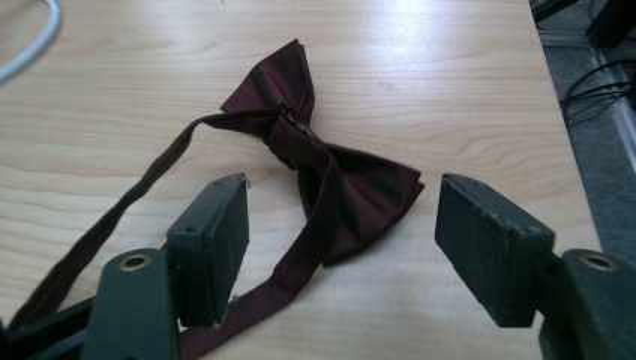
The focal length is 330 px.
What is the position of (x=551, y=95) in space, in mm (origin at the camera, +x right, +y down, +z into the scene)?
(132, -48, 182)

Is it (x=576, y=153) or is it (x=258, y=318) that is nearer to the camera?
(x=258, y=318)

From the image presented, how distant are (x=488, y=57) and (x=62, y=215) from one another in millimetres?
259

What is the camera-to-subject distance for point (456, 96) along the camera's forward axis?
0.187m

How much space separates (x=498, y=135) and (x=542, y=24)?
4.330 feet

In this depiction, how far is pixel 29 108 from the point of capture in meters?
0.211

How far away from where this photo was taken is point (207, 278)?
0.227ft

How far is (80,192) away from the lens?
0.176 metres

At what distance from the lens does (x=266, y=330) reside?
5.27 inches

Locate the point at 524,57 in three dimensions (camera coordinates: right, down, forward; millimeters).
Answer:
(127, -75, 198)

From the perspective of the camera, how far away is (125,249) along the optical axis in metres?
0.157

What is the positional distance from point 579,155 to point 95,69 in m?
1.104

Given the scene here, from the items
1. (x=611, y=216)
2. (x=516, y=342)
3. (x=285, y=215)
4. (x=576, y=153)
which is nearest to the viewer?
(x=516, y=342)

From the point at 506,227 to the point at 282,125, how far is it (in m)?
0.095

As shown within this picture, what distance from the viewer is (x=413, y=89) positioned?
0.193 m

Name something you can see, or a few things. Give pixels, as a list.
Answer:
- bow tie [323, 158]

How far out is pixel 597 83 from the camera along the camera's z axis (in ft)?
3.303

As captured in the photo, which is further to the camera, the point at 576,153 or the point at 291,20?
the point at 576,153
